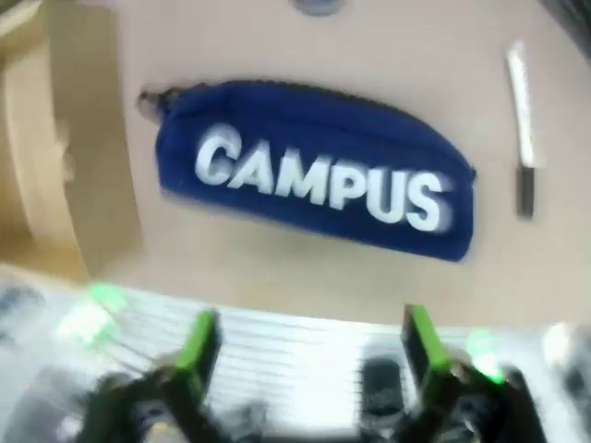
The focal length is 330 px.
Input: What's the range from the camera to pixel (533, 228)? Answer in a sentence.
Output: The distance from the camera to pixel (533, 228) comes out to 24.3 cm.
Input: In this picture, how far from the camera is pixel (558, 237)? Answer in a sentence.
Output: The camera sees pixel (558, 237) at a depth of 24.2 cm.
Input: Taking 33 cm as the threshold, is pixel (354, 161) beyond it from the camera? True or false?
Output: False
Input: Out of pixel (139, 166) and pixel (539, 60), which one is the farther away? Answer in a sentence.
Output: In terms of distance to the camera, between pixel (139, 166) and pixel (539, 60) the larger belongs to pixel (139, 166).
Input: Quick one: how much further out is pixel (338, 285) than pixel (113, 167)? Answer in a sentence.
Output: The front-to-back separation from pixel (113, 167) back to pixel (338, 285) is 4.4 cm.
